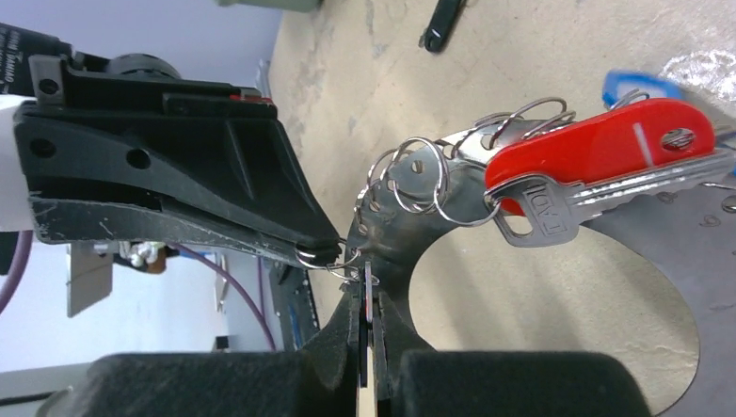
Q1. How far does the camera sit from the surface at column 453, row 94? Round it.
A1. Maybe 25 cm.

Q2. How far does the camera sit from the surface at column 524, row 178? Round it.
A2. Maybe 11 cm.

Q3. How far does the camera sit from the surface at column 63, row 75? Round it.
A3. Maybe 16 cm.

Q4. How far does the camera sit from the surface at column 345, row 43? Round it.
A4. Maybe 40 cm.

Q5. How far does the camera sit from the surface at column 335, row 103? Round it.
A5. Maybe 42 cm.

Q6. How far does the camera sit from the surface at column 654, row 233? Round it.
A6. Maybe 13 cm.

